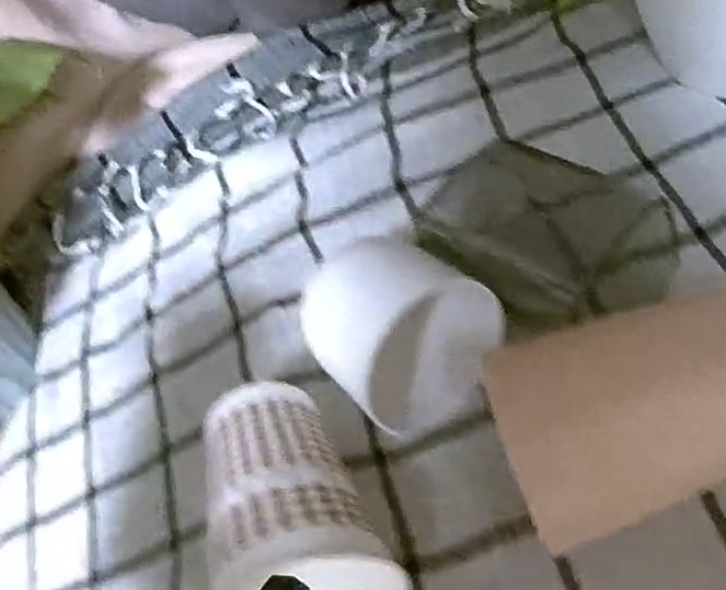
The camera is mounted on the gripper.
Question: The patterned cup located at 284,489 is how far from the camera (inches)?
Answer: 8.9 inches.

Question: Compare the spot at 183,502 with the spot at 479,484: which one is closer to the camera?
Answer: The spot at 479,484.

Question: Answer this for the image: the spot at 595,191 closer to the camera than the spot at 185,239?
Answer: Yes.

Question: From where this photo was taken, how far away is the spot at 349,453 (inches)?
Answer: 11.5 inches.

